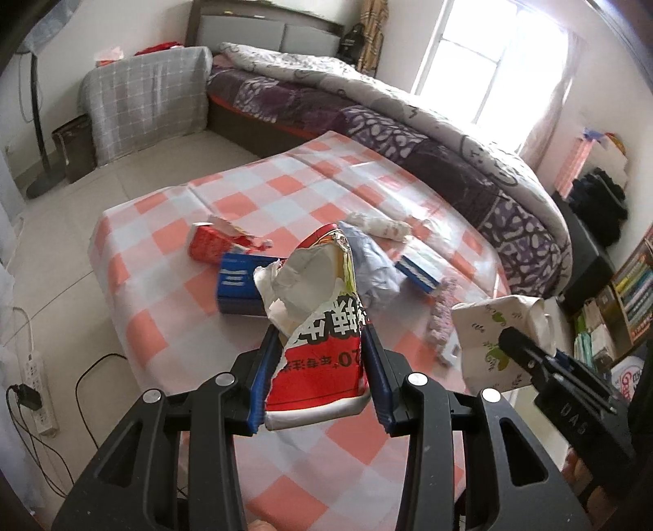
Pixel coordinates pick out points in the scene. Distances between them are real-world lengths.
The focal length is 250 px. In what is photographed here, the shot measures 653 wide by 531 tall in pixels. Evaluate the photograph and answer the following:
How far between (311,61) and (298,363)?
6.376 feet

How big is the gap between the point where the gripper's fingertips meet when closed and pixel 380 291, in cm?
14.7

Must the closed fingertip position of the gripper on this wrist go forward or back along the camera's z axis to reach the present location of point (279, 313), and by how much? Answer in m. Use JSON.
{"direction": "back", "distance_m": 0.020}

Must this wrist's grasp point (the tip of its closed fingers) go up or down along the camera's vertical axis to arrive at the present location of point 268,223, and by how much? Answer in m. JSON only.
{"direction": "up", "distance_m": 0.108}

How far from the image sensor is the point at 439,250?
42.9cm

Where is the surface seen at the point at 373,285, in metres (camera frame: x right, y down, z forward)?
(0.054, 0.015, 0.260)

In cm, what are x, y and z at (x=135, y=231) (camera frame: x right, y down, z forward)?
(-28.4, -6.1, 30.4)

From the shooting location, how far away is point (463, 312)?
0.614 feet

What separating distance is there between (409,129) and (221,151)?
0.866 meters

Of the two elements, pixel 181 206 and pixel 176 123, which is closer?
pixel 181 206

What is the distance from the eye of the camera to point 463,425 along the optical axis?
2.41 inches

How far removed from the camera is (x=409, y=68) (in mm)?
1933

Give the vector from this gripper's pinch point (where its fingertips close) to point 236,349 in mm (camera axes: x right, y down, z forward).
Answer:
(-88, 46, 112)

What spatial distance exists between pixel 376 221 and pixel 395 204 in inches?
4.52

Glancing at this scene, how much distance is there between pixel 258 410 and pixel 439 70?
307.0 centimetres

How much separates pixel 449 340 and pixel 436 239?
218 millimetres

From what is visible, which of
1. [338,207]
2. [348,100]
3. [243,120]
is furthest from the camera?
[243,120]

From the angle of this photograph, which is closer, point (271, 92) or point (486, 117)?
point (271, 92)

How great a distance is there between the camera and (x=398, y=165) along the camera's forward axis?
0.636 metres

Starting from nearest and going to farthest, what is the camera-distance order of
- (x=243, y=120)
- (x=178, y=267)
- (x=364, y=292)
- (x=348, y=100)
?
(x=364, y=292) → (x=178, y=267) → (x=348, y=100) → (x=243, y=120)

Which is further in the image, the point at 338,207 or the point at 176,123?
the point at 176,123

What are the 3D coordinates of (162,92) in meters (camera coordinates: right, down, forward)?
(-0.794, -0.892, 0.823)

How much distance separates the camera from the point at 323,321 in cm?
10.1

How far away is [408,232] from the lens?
41.2 centimetres

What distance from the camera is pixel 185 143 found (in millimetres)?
1050

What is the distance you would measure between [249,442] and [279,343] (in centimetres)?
15.7

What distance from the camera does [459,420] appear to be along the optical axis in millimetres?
61
